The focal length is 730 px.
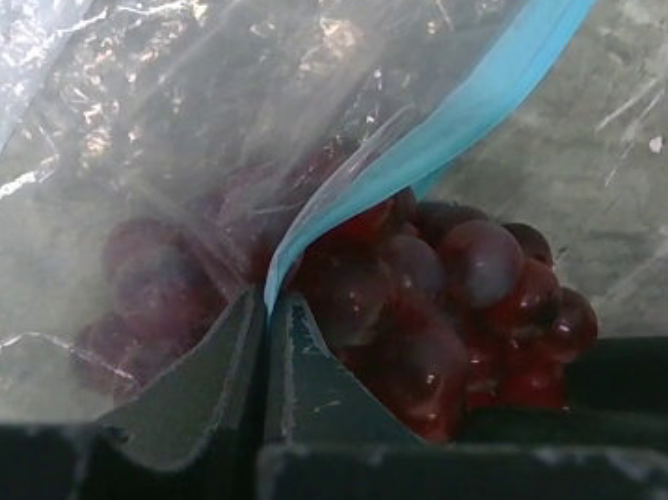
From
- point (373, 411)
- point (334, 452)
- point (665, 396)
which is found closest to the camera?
point (334, 452)

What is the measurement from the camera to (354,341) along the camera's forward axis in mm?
148

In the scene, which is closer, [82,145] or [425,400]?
[425,400]

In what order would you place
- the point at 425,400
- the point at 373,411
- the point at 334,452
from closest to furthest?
1. the point at 334,452
2. the point at 373,411
3. the point at 425,400

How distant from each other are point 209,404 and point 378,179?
77mm

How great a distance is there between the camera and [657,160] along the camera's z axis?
23.8 cm

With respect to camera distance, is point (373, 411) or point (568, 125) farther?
point (568, 125)

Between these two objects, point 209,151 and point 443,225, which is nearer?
point 443,225

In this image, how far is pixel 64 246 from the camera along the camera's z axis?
0.642ft

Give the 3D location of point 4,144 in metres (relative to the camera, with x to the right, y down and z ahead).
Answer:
(-0.085, -0.027, 0.183)

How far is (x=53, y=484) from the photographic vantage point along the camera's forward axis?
0.033 meters

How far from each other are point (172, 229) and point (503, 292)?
0.299 ft

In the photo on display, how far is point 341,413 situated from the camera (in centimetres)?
8.5

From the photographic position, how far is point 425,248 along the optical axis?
15.8 cm

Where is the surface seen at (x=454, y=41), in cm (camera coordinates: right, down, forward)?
(3.4, -5.9, 20.6)

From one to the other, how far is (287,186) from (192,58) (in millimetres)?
44

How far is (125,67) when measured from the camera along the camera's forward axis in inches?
7.26

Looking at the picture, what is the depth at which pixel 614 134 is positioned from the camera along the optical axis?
23.0cm

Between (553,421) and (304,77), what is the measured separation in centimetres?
10.8

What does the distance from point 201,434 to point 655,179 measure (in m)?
0.206

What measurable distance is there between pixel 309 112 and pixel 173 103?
0.037m

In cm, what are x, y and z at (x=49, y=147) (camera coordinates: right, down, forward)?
(-7.4, -2.7, 18.6)

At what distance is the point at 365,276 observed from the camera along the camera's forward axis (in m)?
0.148
